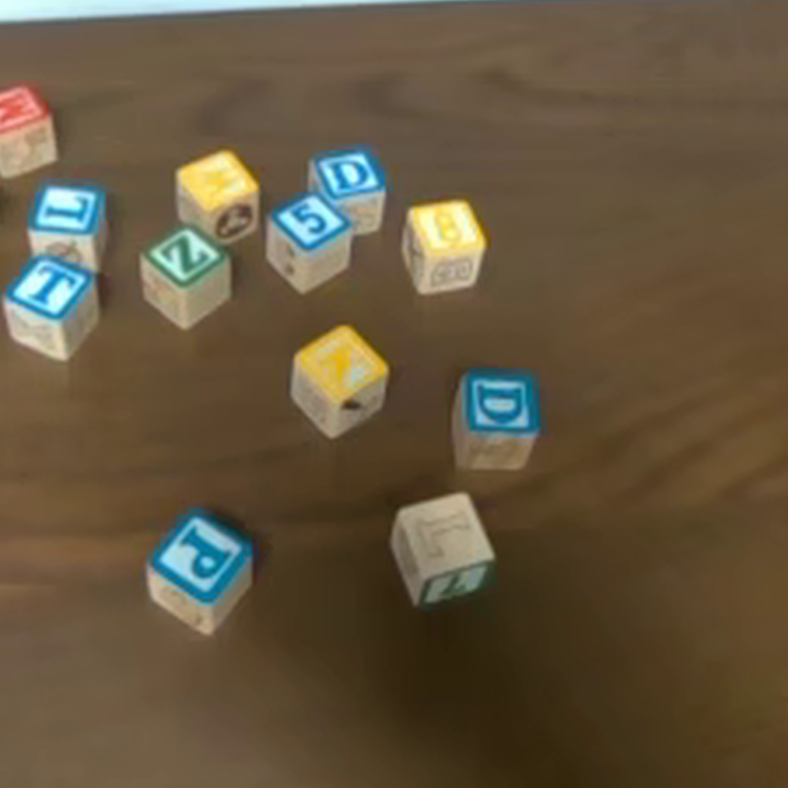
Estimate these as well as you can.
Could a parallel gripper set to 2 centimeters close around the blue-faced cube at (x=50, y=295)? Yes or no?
No
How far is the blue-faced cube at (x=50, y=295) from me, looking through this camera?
About 492 millimeters
